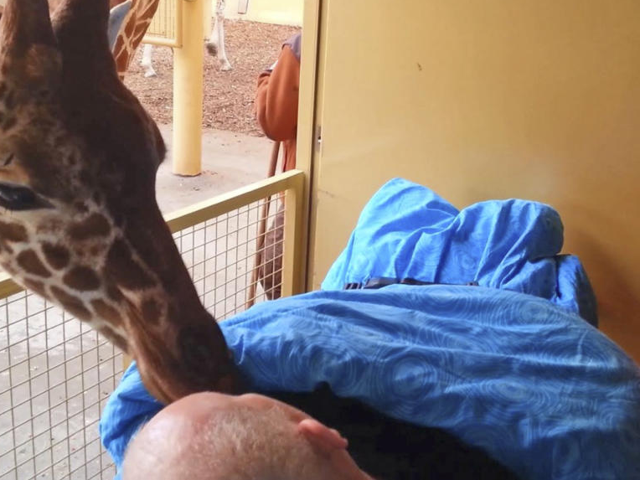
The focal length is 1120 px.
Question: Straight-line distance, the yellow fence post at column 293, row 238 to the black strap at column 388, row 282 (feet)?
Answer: 2.1

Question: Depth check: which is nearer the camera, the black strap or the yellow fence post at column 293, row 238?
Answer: black strap

